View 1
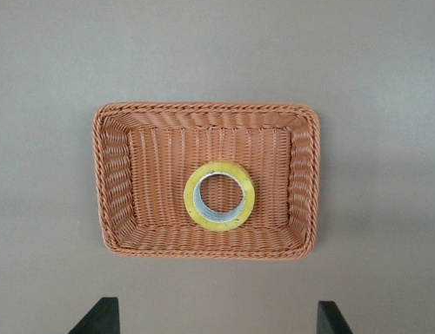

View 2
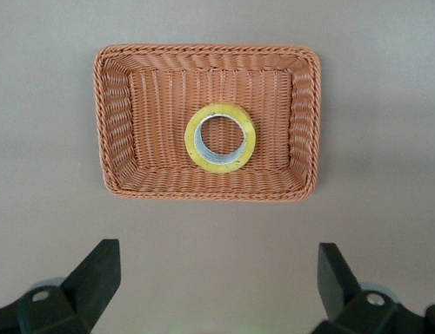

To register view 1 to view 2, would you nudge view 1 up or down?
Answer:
up
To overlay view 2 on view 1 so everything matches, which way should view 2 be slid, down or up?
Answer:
down
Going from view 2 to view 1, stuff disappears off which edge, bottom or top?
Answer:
bottom
